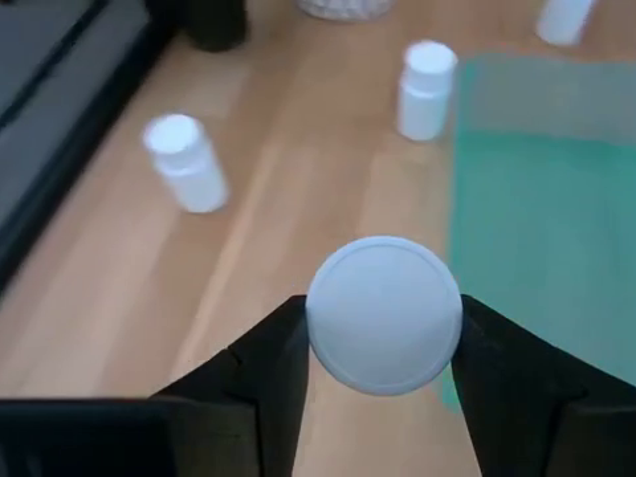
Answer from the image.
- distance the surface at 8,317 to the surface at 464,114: 383 millimeters
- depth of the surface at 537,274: 293 millimeters
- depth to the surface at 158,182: 368 millimeters
